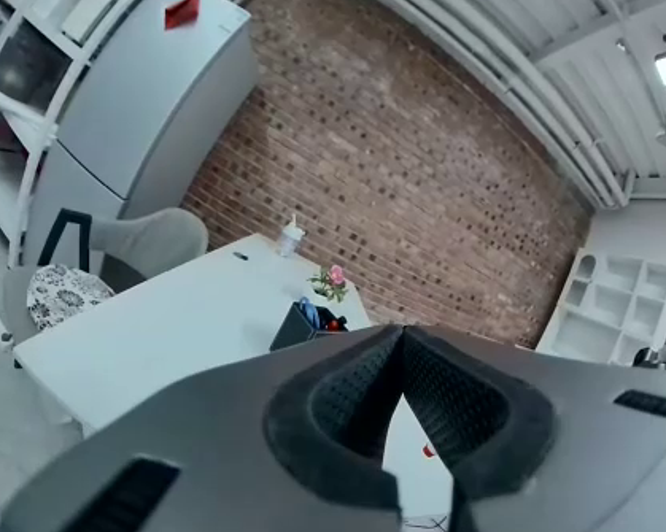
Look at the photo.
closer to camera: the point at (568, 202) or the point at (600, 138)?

The point at (600, 138)

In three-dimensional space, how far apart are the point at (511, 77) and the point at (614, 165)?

About 1.78 m

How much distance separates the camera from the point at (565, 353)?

About 1.69 m

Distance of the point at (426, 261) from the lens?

About 1.61 m

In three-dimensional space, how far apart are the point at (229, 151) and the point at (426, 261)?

About 1.46 m

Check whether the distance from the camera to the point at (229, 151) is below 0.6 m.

Nope

